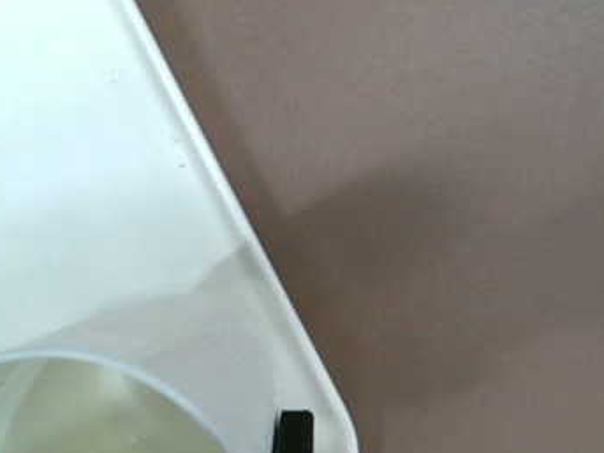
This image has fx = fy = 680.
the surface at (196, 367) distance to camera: 14.7 cm
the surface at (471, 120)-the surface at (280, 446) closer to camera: the surface at (280, 446)
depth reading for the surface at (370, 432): 23.2 cm
